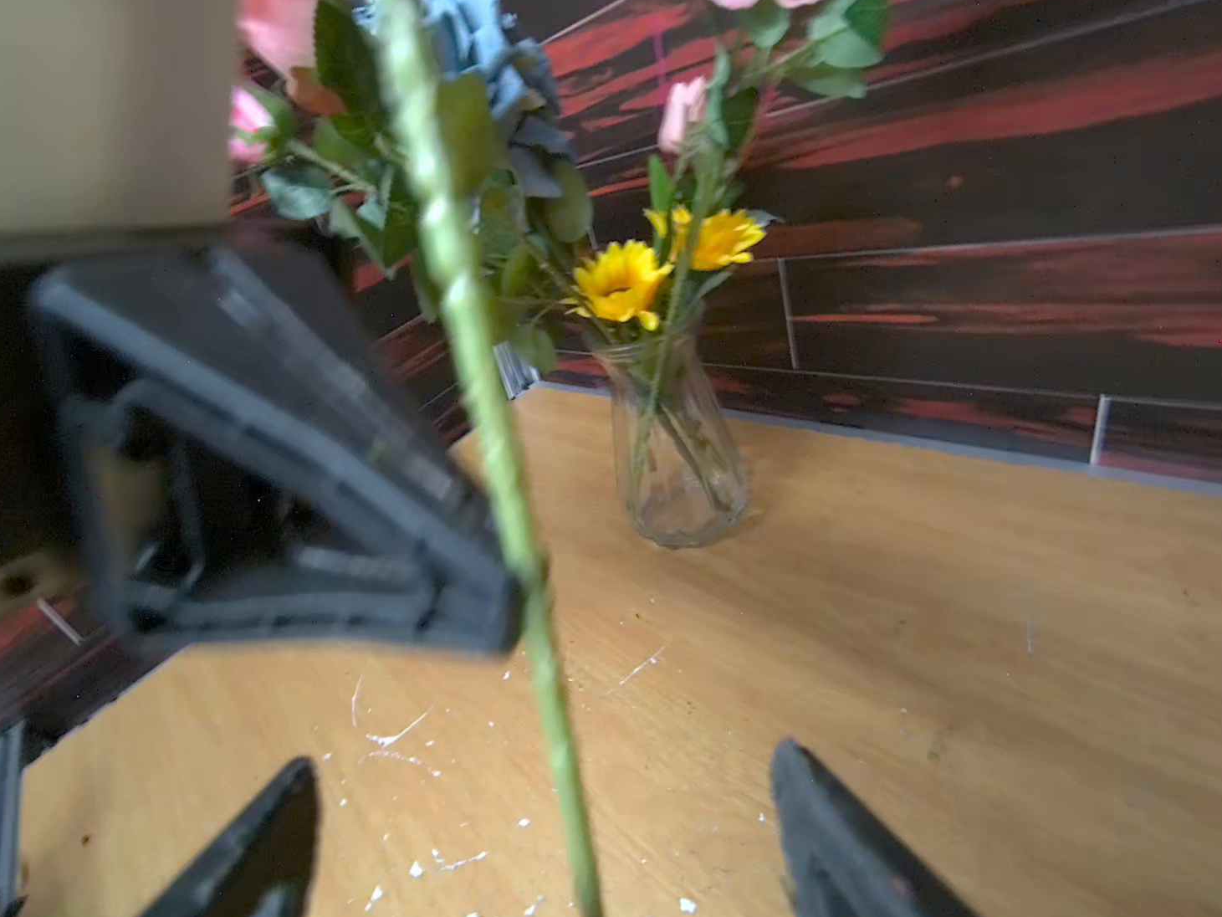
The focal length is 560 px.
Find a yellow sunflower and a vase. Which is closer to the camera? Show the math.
Yellow sunflower: at (622, 276), depth ~ 39.5 cm
Vase: at (678, 461), depth ~ 44.4 cm
Comparison: 39.5 < 44.4
Closer to the camera: yellow sunflower
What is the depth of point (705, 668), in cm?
38.2
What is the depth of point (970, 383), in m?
0.457
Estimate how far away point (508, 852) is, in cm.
32.8
